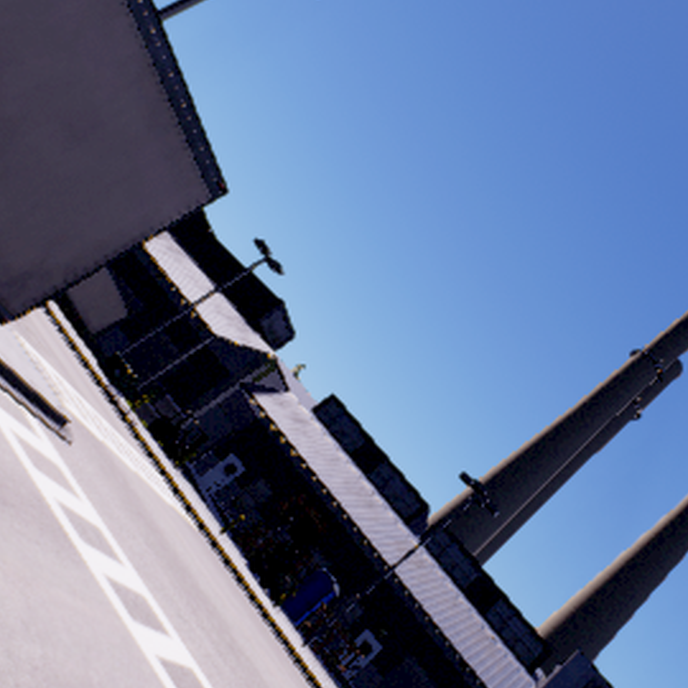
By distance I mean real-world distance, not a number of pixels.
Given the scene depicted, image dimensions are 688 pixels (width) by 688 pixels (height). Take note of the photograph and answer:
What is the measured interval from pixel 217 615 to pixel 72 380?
35.5 feet

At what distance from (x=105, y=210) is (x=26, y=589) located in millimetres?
3885

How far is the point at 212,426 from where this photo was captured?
54.1 m

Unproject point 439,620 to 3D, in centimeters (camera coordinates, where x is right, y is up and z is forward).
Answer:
(544, -1468, 4434)

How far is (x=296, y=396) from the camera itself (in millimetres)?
58801

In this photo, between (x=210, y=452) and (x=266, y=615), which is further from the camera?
(x=210, y=452)

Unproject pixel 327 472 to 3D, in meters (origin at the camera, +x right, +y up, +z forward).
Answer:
(-0.57, -7.48, 49.74)

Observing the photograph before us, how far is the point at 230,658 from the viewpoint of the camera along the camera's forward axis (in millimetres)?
17579

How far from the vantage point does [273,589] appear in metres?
40.7

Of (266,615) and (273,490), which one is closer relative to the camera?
(266,615)

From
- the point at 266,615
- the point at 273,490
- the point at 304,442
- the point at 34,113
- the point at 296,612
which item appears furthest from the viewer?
the point at 273,490

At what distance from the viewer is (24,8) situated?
7.15 meters

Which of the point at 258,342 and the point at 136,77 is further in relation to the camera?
the point at 258,342

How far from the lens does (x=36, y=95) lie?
7.80 metres

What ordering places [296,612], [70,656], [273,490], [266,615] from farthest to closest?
[273,490] > [296,612] > [266,615] > [70,656]

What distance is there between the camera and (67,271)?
31.5 ft

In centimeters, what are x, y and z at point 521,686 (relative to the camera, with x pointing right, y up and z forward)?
(1014, -1897, 4554)

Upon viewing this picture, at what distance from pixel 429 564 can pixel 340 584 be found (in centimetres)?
552

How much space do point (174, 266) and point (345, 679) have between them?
25315 millimetres

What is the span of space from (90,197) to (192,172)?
1.16 m

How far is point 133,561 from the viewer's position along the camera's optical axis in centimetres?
1521

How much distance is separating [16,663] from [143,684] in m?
3.34

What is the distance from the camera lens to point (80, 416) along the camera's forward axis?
23.1 meters
